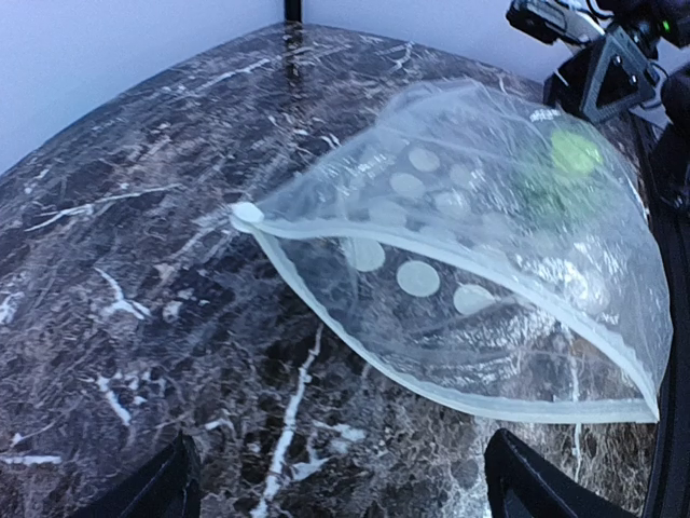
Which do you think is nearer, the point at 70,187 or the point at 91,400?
the point at 91,400

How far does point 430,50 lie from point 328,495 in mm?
653

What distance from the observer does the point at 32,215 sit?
0.282 m

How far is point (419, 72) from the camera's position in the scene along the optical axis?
482 millimetres

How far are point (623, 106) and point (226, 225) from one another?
0.337m

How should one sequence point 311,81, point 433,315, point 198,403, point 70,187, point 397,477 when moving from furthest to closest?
point 311,81, point 70,187, point 433,315, point 198,403, point 397,477

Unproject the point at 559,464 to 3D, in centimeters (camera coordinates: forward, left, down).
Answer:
(16.1, -12.7, 11.6)

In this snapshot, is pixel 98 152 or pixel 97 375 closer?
pixel 97 375

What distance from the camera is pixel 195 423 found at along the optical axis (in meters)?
0.179

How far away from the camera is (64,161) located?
0.339m

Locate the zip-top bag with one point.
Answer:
(464, 227)

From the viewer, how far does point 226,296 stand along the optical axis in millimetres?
233

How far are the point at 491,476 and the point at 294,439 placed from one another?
0.380 ft

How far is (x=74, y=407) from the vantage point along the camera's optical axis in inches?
6.90

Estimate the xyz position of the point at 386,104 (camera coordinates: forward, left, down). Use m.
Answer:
(0.408, -0.060, -0.184)

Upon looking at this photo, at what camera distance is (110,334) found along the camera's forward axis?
210mm

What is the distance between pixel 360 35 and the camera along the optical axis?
600 mm

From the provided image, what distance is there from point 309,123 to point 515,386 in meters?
0.314
